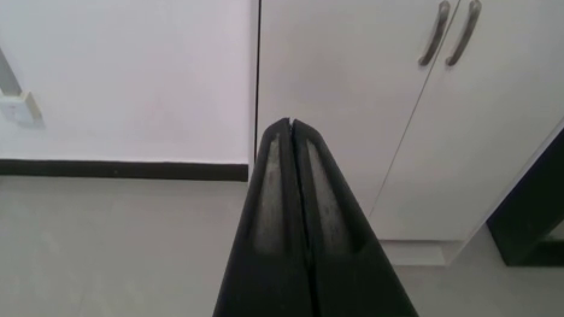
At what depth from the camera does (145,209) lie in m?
1.178

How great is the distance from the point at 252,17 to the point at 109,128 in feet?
2.473

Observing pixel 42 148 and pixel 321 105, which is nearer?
pixel 321 105

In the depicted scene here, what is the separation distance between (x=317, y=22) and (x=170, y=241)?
2.677ft

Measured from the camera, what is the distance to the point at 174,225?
1152mm

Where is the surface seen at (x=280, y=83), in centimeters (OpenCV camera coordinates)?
(-0.4, -11.5, 60.4)

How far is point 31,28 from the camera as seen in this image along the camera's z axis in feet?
2.786

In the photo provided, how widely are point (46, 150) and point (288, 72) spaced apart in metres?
0.917

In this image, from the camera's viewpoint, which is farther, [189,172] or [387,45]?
[189,172]

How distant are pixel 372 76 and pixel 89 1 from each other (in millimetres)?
625

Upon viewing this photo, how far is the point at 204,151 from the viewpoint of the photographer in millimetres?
1172

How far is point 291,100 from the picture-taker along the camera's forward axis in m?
0.633

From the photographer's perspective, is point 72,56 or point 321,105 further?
point 72,56

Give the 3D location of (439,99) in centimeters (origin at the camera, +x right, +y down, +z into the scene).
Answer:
(25.9, -9.8, 66.4)

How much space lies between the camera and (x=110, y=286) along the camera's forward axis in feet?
3.361

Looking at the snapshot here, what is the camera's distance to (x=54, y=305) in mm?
982

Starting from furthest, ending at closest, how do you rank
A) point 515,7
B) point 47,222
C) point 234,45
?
1. point 47,222
2. point 234,45
3. point 515,7

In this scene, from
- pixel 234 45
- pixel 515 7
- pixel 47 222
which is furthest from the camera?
pixel 47 222

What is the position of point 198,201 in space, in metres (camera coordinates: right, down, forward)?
(-0.262, 0.134, 1.210)

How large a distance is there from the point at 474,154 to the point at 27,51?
3.339ft

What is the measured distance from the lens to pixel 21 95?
0.975 m

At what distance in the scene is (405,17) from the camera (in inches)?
21.25

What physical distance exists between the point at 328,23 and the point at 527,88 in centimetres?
36.5
